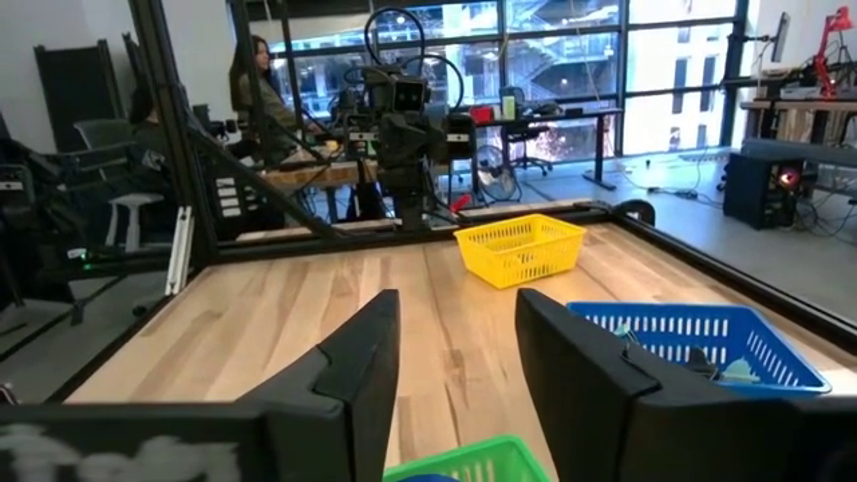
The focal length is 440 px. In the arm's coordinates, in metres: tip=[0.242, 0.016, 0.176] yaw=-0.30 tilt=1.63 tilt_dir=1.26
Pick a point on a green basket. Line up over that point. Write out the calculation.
Green basket: at (496, 461)
Spot straight below the gripper: below the picture
Error right in the picture ≈ 0.011 m
Error up in the picture ≈ 0.100 m
Picture right, in the arm's axes = (cos(yaw), sin(yaw)) = (cos(-0.30), sin(-0.30)) = (0.955, -0.296)
Picture up, in the arm's axes = (-sin(yaw), cos(yaw)) = (0.296, 0.955)
Move = error right * picture right + error up * picture up = 0.011 * (0.955, -0.296) + 0.100 * (0.296, 0.955) = (0.040, 0.092) m
Target = tip + move = (0.242, 0.016) + (0.040, 0.092) = (0.282, 0.108) m
Length of the move = sqrt(0.040^2 + 0.092^2) = 0.100 m
Lined up to begin with (within 0.02 m)? 0.100 >= 0.02, so no
